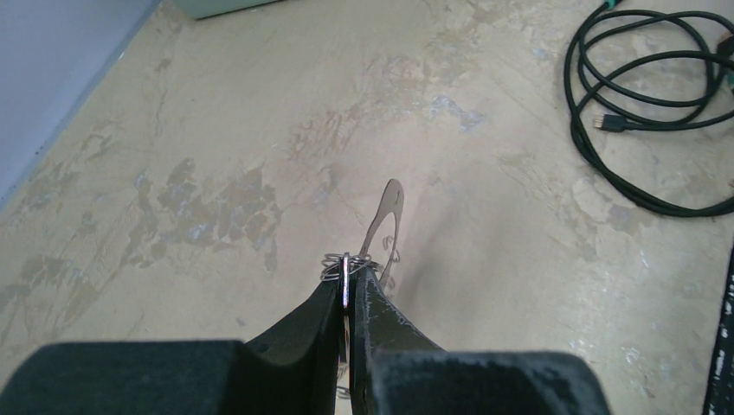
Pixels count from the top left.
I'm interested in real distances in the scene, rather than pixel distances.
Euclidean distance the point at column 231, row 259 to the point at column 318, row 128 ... 165 mm
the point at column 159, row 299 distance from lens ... 365 mm
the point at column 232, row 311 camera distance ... 351 mm
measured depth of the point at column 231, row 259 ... 369 mm
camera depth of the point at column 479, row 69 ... 405 mm
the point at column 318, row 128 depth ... 407 mm
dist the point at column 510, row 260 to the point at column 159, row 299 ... 338 mm
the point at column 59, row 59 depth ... 457 mm
